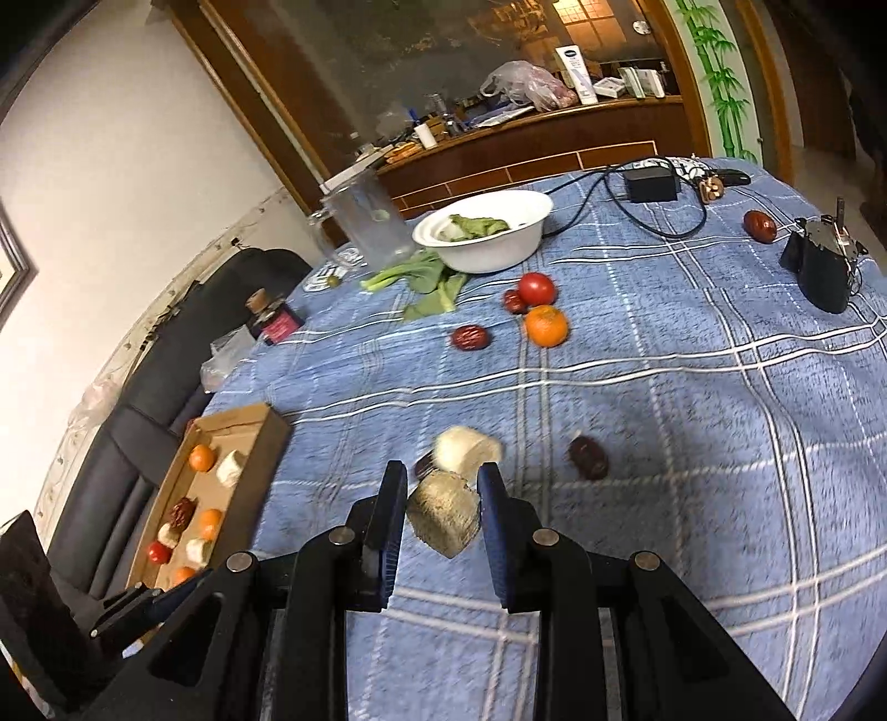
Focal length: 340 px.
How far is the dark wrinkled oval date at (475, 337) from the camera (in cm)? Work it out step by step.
Physical size ≈ 3.2 cm
Endpoints: (450, 339), (490, 336)
Apparent size = √((490 − 450)² + (339 − 336)²) = 40 px
Distance from the camera = focal length × physical size / apparent size = 340 × 3.2 / 40 = 27.2 cm
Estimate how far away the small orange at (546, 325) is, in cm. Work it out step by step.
Physical size ≈ 3.1 cm
Endpoints: (540, 305), (553, 346)
Apparent size = √((553 − 540)² + (346 − 305)²) = 43 px
Distance from the camera = focal length × physical size / apparent size = 340 × 3.1 / 43 = 24.5 cm
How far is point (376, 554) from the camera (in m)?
0.074
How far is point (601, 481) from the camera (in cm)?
16.3
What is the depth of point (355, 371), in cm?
33.5
